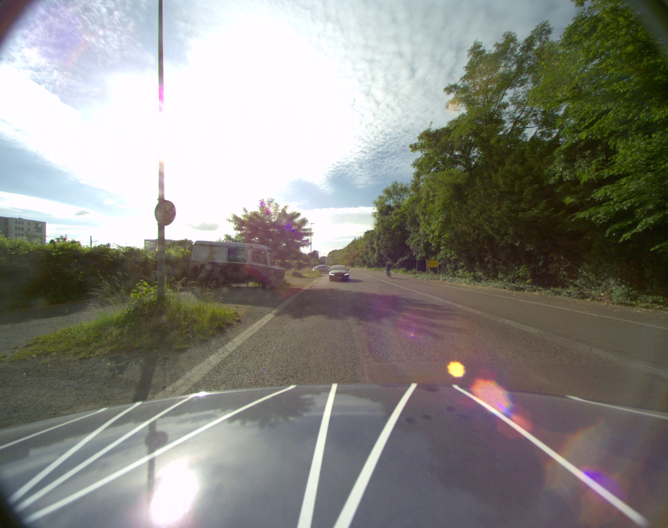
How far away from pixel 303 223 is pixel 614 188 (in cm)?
1423

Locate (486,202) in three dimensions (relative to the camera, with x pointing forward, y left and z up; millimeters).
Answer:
(10966, -7048, 2996)

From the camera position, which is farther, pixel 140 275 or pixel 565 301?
pixel 140 275

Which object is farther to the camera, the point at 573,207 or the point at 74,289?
the point at 74,289

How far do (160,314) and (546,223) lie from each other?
12034 mm

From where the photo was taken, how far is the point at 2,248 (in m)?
6.67

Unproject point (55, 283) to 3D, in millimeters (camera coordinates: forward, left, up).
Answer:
(7672, 9155, -551)

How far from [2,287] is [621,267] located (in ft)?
61.0

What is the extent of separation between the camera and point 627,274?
7538mm

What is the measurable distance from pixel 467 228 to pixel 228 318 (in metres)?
11.4

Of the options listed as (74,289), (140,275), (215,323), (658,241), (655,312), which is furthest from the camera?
(140,275)

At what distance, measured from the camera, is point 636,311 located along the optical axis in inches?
271

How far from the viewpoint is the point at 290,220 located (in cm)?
1582

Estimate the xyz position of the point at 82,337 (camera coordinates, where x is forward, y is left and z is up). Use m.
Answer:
(4.38, 4.73, -1.33)

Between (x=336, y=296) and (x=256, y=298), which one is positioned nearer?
(x=256, y=298)

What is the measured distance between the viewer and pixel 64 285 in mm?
8249

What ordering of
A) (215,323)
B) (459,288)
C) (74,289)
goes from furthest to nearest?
(459,288), (74,289), (215,323)

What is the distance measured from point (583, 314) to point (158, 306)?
1132cm

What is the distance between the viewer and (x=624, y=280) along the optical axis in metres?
7.54

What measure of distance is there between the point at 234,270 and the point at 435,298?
10713 mm

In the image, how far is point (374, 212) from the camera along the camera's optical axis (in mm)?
57586

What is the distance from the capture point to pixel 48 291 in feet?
24.8

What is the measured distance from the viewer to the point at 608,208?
7408 millimetres
